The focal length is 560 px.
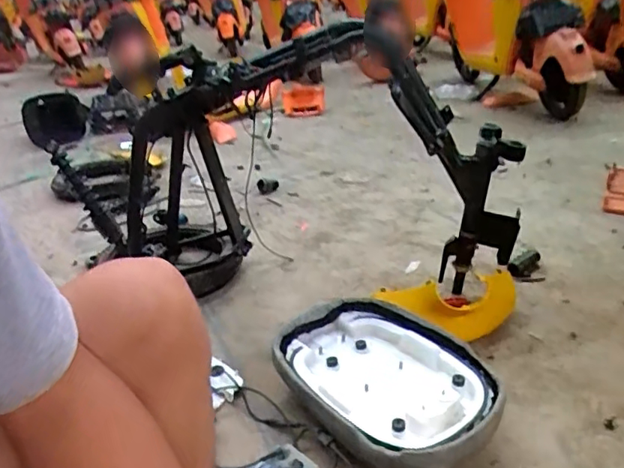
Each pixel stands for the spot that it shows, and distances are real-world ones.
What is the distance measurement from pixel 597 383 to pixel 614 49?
940 millimetres

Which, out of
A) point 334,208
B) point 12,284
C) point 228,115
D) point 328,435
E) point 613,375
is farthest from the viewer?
point 228,115

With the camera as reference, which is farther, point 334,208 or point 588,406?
point 334,208

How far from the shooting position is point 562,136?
6.518 ft

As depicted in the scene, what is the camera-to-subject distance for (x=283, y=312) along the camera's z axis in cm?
116.5

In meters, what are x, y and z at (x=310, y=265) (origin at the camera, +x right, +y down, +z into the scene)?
(-0.003, 0.076, 1.322)

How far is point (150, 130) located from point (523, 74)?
133.9 centimetres

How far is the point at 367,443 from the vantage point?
755 millimetres

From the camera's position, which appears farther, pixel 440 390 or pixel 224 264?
pixel 224 264

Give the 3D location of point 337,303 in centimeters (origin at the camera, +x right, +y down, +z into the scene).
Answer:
(4.8, 12.9, 103.3)

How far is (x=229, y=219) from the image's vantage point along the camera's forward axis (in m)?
1.24

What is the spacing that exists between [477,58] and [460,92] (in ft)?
0.50

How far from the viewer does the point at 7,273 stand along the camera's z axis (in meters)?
0.31

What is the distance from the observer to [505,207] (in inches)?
52.16

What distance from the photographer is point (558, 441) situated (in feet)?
2.73

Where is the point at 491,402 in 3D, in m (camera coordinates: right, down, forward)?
(0.260, 0.243, 0.802)

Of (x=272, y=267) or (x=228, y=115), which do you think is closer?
(x=272, y=267)

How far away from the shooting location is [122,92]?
2685mm

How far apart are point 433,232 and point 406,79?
1.899 ft

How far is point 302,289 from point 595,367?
609 mm

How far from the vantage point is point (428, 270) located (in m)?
1.28

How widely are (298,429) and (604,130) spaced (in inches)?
68.47

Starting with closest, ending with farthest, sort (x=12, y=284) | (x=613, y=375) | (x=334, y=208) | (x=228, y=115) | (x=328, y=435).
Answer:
(x=12, y=284) < (x=328, y=435) < (x=613, y=375) < (x=334, y=208) < (x=228, y=115)
